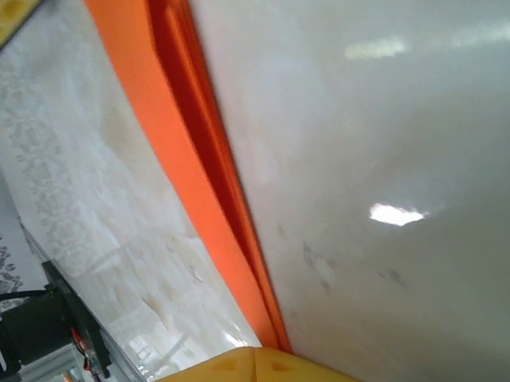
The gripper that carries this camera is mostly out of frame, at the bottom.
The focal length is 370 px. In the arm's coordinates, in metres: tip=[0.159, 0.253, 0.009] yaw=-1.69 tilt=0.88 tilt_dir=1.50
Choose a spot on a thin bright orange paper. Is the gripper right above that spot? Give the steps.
Thin bright orange paper: at (150, 32)
Spot straight below the gripper: (269, 356)
Offset right in the picture ≈ -0.029 m
Offset up in the picture ≈ 0.076 m
Picture right, in the arm's axes = (cos(yaw), sin(yaw)) = (cos(-1.69), sin(-1.69)) = (-0.119, -0.993)
Picture up, in the arm's axes = (-sin(yaw), cos(yaw)) = (0.993, -0.119)
Move = offset right · picture right + offset up · picture up = -0.029 · (-0.119, -0.993) + 0.076 · (0.993, -0.119) = (0.079, 0.020) m
Goal = tip + move = (0.159, 0.253) + (0.079, 0.020) = (0.238, 0.273) m
Length of the move = √(0.079² + 0.020²) = 0.081 m
Lined up (within 0.02 m)? 0.081 ≥ 0.02, so no
